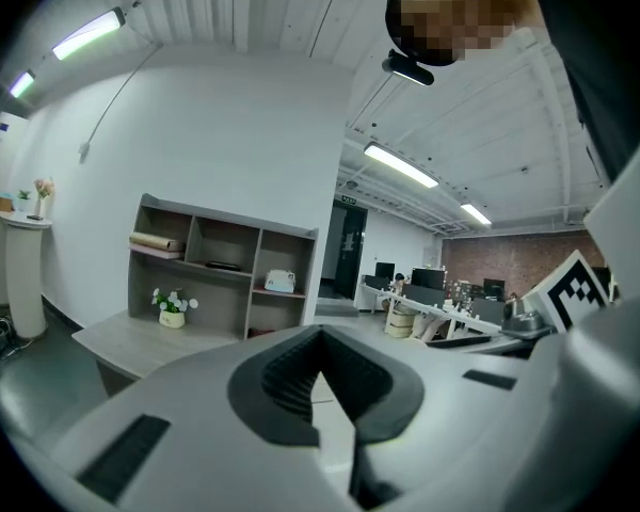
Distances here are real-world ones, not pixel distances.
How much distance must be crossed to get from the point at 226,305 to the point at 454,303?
2.60 meters

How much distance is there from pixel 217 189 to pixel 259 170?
0.24 m

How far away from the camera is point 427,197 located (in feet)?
10.06

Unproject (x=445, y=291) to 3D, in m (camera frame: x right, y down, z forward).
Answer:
(1.719, 0.506, 1.868)

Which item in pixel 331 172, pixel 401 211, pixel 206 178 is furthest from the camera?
pixel 401 211

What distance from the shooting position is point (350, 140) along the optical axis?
5.654 ft

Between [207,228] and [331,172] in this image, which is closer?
[207,228]

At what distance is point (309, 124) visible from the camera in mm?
824

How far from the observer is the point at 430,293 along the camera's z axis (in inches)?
80.99

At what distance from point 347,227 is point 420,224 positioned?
2.22 metres

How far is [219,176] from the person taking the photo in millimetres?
676

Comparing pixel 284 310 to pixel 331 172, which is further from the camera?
pixel 331 172

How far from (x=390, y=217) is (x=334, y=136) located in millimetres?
3871

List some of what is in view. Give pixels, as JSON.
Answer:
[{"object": "potted plant", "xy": [171, 307]}]

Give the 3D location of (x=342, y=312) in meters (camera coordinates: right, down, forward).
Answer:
(0.506, 1.242, 3.440)

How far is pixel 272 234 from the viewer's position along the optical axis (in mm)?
781

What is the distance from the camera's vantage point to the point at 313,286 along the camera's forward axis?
855 mm

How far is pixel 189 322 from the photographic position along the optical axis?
658 mm
